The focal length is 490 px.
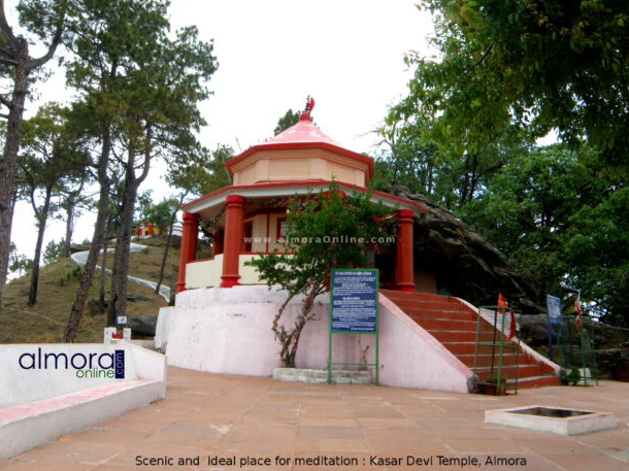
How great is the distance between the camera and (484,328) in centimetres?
1245

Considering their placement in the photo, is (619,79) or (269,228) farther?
(269,228)

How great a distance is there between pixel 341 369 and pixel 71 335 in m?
12.1

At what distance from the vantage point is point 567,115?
248 inches

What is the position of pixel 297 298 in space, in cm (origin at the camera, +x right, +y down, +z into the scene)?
(-41, 152, 1191)

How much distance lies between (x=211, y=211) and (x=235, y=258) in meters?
3.48

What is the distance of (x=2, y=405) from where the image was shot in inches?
285

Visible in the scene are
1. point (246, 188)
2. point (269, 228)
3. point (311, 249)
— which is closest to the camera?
point (311, 249)

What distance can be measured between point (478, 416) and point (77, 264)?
41737 mm

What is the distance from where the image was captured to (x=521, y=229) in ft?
73.0

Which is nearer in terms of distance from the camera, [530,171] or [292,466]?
[292,466]

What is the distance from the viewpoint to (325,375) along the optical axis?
990 cm

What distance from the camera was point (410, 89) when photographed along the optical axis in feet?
20.7

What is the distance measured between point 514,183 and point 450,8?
18.5 metres

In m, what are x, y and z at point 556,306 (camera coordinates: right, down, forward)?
(5.90, 1.74, 11.95)

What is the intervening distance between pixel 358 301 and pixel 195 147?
16.4 metres

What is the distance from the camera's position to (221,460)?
13.0 ft

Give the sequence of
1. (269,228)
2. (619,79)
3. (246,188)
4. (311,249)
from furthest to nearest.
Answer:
1. (269,228)
2. (246,188)
3. (311,249)
4. (619,79)

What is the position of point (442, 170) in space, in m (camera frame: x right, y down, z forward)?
(7.61, -3.85, 29.17)

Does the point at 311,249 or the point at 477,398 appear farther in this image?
the point at 311,249

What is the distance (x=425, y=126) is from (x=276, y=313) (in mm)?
6272

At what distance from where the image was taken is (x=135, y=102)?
20087mm

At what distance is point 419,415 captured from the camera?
626cm
